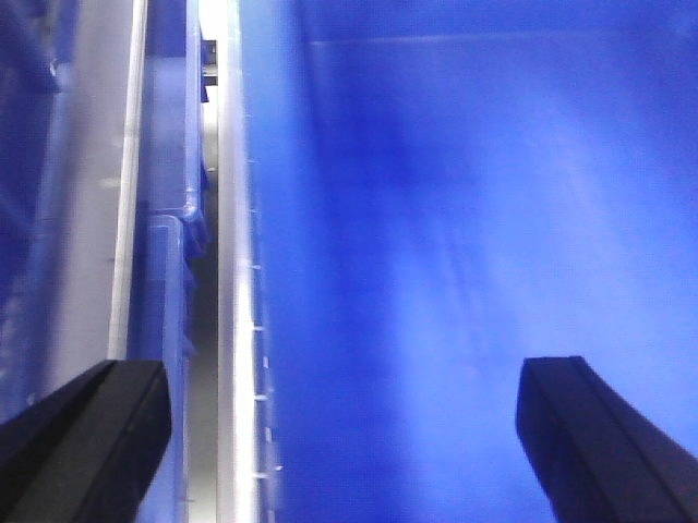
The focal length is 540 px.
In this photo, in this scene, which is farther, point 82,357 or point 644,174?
point 644,174

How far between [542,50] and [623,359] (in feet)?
0.726

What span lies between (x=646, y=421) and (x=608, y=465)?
0.048 feet

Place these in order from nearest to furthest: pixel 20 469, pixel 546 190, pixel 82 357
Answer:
1. pixel 20 469
2. pixel 82 357
3. pixel 546 190

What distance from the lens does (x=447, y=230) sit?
0.321m

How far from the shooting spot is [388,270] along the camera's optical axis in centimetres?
30.9

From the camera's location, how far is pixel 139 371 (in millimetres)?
107

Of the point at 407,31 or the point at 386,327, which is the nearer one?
the point at 386,327

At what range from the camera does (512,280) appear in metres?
0.307

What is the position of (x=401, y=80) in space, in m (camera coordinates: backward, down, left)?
(-0.374, -0.108, -0.048)

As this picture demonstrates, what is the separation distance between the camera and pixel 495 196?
1.087ft

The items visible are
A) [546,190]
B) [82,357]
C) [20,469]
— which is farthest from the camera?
[546,190]

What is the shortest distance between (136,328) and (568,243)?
244 mm

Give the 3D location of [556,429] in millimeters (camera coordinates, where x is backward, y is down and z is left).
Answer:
(-94, 34, -39)

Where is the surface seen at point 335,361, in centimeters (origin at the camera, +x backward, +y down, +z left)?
(-28.8, 6.6, -0.2)

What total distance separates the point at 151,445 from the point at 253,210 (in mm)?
106

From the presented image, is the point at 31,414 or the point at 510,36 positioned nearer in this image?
the point at 31,414

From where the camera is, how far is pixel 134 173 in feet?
0.993

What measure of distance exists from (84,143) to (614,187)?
1.032 ft

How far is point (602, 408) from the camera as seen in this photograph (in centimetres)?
9.3

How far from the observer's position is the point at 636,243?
323 mm

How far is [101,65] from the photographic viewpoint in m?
0.325

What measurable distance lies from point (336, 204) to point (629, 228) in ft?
0.580
